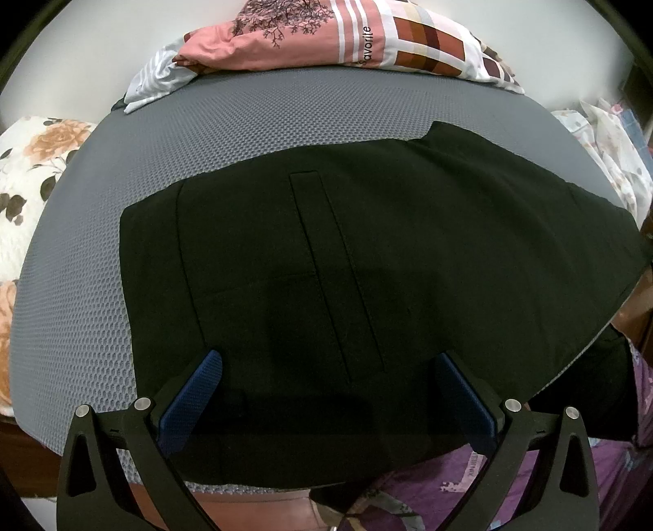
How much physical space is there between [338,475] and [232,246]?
12.5cm

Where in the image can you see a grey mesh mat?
[93, 285]

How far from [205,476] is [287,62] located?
0.490 m

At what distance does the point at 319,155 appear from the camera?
0.146 metres

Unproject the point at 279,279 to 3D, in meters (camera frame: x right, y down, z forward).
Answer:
(-0.022, 0.002, 0.116)

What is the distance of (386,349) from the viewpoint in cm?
11.0

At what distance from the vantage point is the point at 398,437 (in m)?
0.098

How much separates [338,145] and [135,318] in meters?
0.167

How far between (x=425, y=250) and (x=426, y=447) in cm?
10.4

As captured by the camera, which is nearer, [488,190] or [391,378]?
[391,378]

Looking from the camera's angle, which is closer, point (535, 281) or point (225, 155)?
point (535, 281)

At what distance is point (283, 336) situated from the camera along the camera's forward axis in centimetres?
10.9

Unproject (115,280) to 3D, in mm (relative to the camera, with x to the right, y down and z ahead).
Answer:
(-158, 4, 139)

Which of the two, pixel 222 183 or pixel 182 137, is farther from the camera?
pixel 182 137

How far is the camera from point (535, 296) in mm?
127

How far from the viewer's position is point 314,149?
0.148 meters

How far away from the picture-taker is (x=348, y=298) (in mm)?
116

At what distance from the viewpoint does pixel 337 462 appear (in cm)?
9.4
